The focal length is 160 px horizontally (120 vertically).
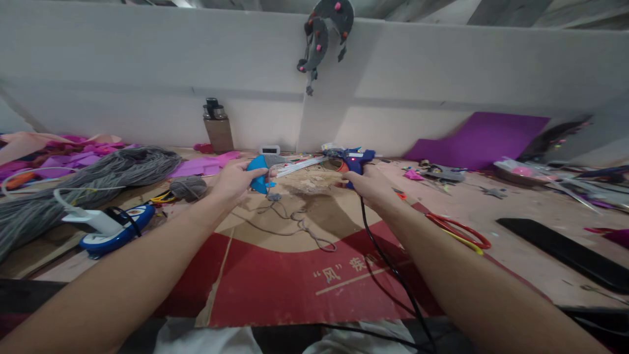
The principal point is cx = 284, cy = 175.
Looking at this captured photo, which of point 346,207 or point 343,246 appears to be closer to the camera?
point 343,246

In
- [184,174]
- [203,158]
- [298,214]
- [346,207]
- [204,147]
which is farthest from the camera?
[204,147]

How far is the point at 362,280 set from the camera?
22.0cm

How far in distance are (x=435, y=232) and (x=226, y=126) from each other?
0.638 meters

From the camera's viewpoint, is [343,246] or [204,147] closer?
[343,246]

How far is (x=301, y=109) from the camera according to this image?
51.9cm

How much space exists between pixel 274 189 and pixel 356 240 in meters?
0.233

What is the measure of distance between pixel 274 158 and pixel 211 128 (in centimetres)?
37.1

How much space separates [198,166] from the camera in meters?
0.499

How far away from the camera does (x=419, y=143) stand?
2.136 feet

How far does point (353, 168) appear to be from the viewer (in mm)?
305

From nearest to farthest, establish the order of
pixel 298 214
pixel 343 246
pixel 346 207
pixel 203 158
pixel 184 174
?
1. pixel 343 246
2. pixel 298 214
3. pixel 346 207
4. pixel 184 174
5. pixel 203 158

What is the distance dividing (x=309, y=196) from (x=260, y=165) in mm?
166

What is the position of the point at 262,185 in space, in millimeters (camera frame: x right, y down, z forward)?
(-44, 26, 316)

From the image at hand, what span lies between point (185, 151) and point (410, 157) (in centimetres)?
95.5

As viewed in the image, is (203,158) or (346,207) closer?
(346,207)

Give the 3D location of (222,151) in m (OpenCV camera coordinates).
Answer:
(-0.251, -0.131, 0.636)

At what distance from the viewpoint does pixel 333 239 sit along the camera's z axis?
10.93 inches

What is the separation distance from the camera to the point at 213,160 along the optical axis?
1.685ft

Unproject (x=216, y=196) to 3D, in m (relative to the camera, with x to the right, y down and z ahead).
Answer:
(-0.106, 0.044, 0.243)

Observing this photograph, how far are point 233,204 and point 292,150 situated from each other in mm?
492

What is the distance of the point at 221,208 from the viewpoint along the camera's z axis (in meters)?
0.244

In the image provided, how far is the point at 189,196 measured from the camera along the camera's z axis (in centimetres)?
34.5
